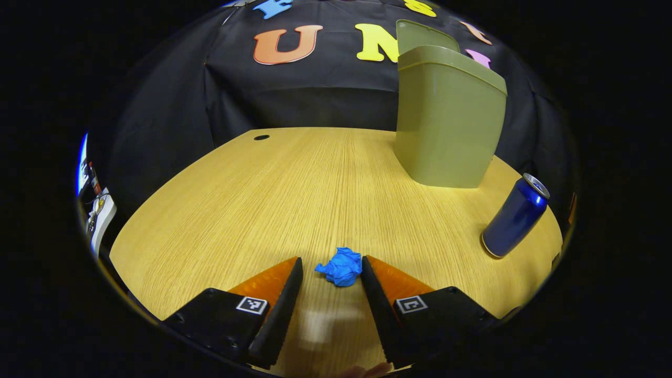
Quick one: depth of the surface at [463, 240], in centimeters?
around 15.7 cm
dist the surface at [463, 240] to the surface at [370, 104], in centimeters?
around 56.8 cm
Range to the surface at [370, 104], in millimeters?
around 523 mm
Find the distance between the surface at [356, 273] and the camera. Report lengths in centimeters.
around 12.3 cm
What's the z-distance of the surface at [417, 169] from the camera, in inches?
around 10.1 in
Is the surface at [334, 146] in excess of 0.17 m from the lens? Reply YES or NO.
YES
